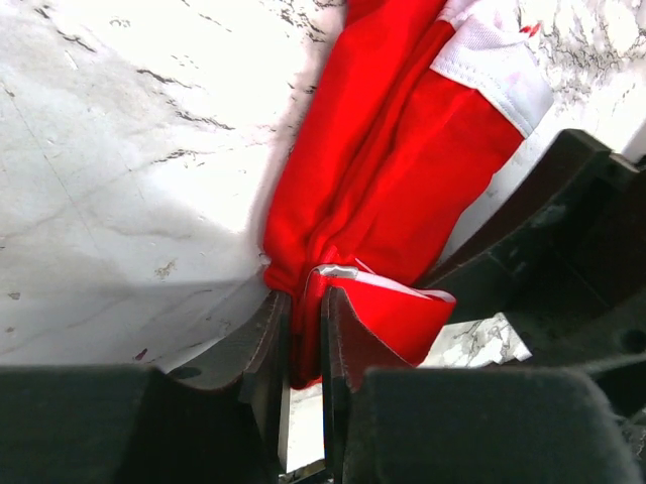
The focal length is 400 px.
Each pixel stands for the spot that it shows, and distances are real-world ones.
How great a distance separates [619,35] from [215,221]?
0.32 meters

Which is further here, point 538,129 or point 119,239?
point 538,129

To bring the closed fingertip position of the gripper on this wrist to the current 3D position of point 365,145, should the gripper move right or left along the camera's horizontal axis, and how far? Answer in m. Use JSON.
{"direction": "right", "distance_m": 0.021}

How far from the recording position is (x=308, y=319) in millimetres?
138

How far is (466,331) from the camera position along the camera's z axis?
275 mm

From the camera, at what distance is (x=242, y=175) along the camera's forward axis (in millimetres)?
127

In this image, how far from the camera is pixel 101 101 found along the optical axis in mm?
96

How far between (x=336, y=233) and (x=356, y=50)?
0.06 m

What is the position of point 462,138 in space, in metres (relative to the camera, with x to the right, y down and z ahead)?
(0.052, -0.041, 0.151)

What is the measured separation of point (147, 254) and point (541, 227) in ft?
0.52

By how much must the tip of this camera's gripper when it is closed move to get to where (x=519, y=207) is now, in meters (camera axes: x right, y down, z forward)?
(0.092, -0.036, 0.026)

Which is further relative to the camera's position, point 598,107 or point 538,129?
point 598,107

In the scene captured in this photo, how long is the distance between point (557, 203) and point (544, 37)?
11.0 centimetres

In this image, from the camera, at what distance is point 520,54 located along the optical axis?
0.441ft

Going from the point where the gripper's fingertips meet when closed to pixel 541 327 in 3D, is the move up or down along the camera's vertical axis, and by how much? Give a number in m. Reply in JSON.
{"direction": "down", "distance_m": 0.020}

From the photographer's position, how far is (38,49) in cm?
8.6

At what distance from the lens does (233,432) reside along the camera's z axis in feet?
0.18

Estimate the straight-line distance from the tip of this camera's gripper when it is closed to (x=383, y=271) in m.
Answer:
0.04

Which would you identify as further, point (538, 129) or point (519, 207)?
point (538, 129)

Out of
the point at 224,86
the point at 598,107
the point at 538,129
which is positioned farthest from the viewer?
the point at 598,107

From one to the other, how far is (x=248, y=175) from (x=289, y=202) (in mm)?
16

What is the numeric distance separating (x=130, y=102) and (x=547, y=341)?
19.7 centimetres

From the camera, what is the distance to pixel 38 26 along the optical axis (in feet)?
0.28

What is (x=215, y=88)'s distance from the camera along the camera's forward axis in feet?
0.37

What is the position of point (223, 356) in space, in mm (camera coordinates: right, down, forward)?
(-21, 23, 82)

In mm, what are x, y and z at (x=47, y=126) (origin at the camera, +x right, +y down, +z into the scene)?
(-65, -28, 91)

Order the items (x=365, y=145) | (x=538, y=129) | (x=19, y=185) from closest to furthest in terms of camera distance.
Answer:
(x=19, y=185), (x=365, y=145), (x=538, y=129)
